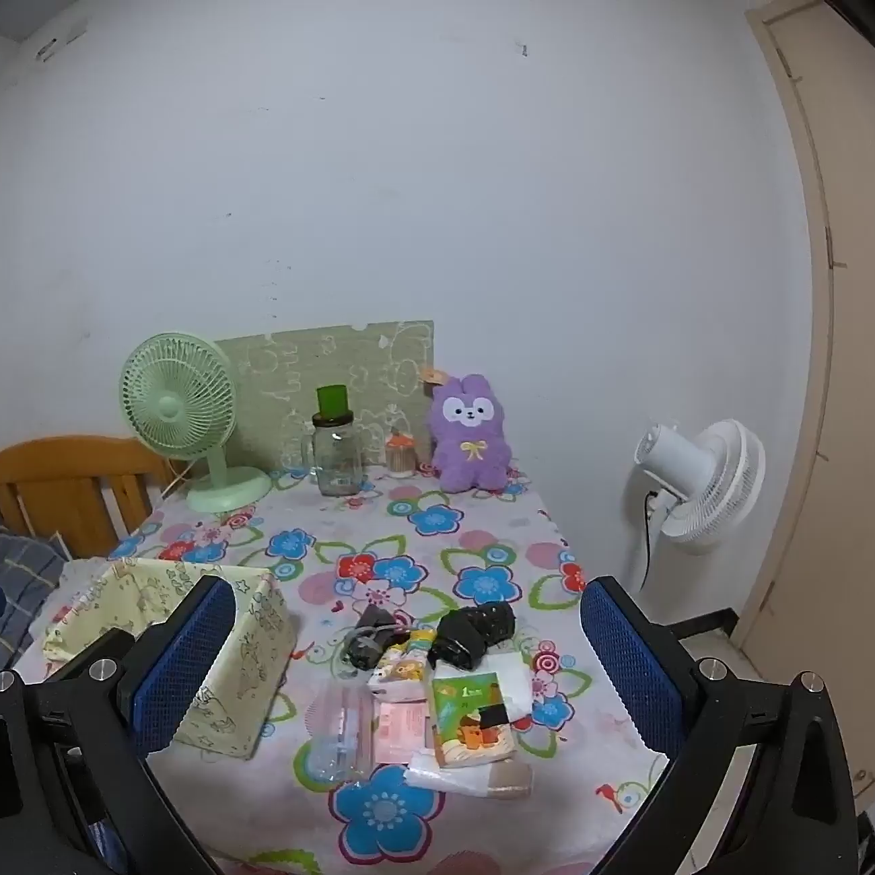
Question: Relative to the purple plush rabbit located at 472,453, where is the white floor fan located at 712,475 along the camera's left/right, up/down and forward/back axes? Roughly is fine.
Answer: Right by 19 inches; down by 2 inches; back by 2 inches

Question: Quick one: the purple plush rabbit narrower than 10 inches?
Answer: Yes

